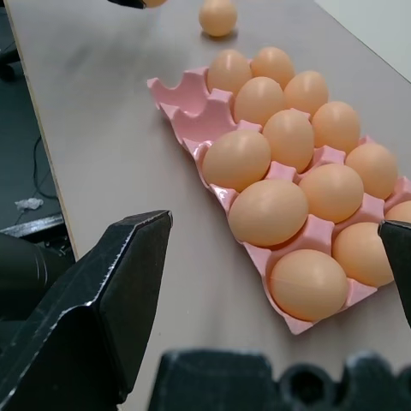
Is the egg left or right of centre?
right

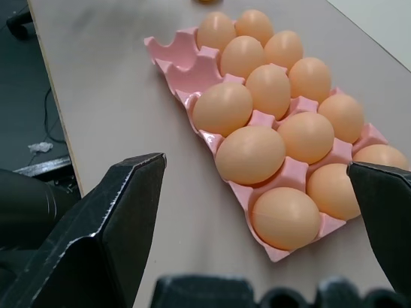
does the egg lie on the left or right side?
right

